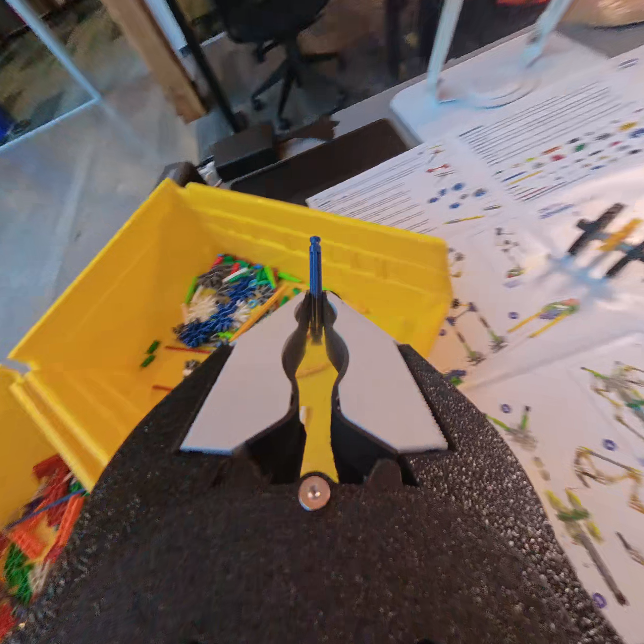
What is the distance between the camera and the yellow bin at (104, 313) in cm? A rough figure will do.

27 cm

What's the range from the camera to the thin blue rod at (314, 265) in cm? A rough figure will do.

14 cm

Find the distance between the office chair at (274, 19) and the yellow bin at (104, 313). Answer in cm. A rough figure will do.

185 cm

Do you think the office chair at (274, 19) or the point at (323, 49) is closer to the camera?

the office chair at (274, 19)

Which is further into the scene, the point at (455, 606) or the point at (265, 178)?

the point at (265, 178)

